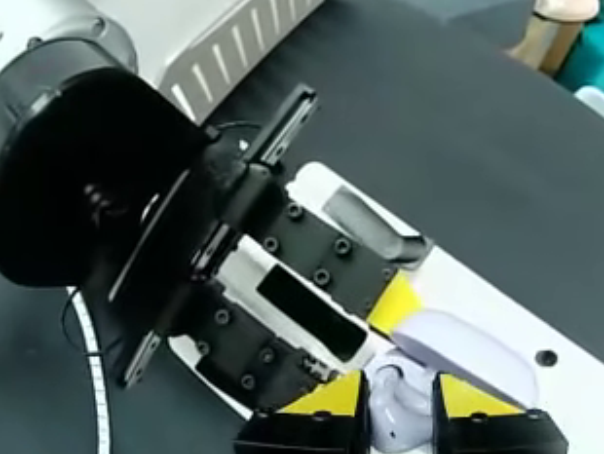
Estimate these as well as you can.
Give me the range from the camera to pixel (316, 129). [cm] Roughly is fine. 30 cm
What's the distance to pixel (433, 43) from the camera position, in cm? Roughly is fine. 31 cm
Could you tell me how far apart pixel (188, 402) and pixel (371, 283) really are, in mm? 190 mm
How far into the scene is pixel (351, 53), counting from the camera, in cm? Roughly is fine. 32 cm
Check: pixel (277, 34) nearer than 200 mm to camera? nope
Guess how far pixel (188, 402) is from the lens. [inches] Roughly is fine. 10 in
